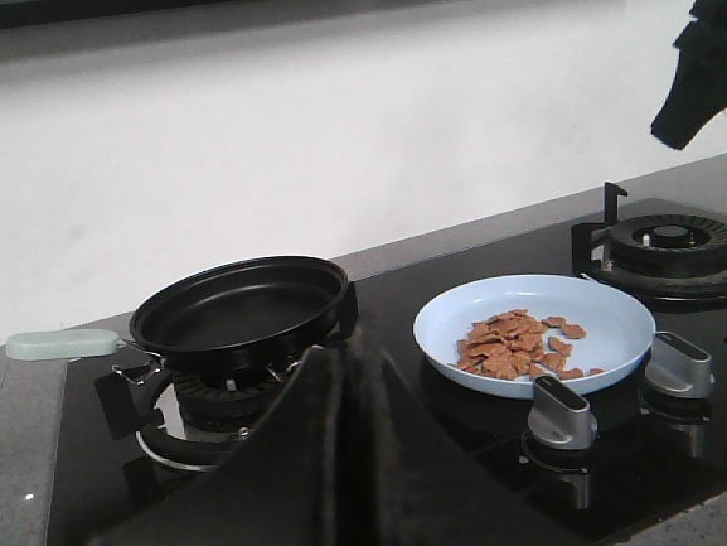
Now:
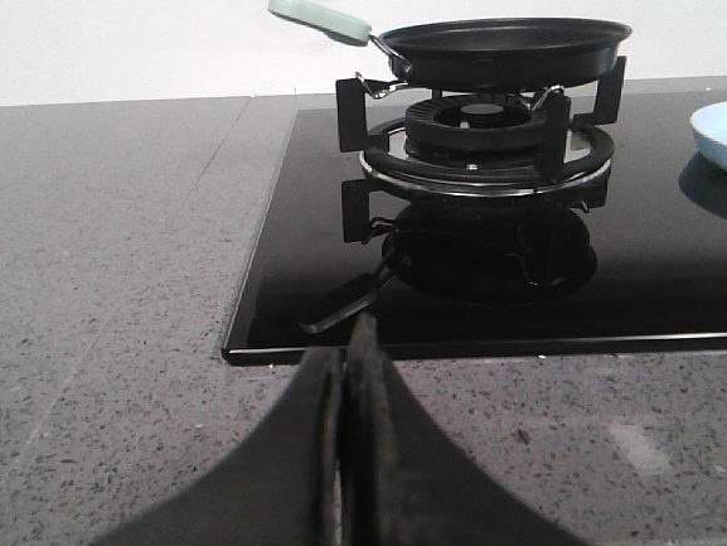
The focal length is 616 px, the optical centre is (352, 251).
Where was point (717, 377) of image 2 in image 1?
out of view
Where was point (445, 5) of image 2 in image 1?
[197, 221]
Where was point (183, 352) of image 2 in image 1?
out of view
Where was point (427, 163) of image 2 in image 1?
[201, 434]
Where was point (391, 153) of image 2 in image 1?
[166, 425]
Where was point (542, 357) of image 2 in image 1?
out of view
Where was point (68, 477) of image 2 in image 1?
out of view
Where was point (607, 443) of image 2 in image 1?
out of view
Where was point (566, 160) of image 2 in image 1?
hidden
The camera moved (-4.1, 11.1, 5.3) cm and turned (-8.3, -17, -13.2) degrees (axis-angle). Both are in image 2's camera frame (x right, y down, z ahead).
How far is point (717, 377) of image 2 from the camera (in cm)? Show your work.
Match in image 1: out of view, so can't triangulate
Depth by eye: about 22.9 cm
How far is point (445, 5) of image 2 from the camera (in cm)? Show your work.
Match in image 1: (197, 221)
Lens distortion: small
With the camera's turn undone = (197, 221) rotated by (8.3, 17, 13.2) degrees = (402, 119)
Disparity in y = 119 - 5 = 114 px
Pixels from centre = 119 - 251 = -132 px
Depth = (focal length * move down - pixels from centre * move ahead) / disparity = (616 * 11.1 - (-132) * 5.3) / 114 = (6837.6 - (-699.6)) / 114 = 7537.2 / 114 = 66.1 cm
